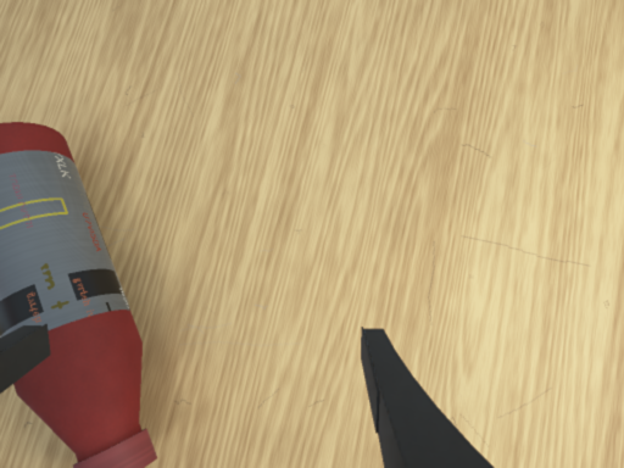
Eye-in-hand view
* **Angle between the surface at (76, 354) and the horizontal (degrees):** 27
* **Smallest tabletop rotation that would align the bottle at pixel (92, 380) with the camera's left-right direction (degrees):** 65
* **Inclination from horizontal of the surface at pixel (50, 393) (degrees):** 23
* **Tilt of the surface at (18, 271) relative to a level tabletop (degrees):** 5
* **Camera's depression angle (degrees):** 79
